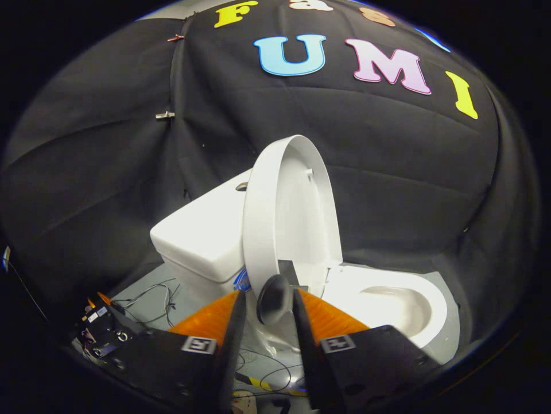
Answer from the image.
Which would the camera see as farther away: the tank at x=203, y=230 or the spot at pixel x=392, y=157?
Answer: The spot at pixel x=392, y=157.
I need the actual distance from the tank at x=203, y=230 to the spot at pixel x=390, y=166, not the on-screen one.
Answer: 30.0 in.
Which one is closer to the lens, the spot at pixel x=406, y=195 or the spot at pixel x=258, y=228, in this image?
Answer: The spot at pixel x=258, y=228.
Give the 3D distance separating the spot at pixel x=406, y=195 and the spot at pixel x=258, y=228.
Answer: 31.9 in.
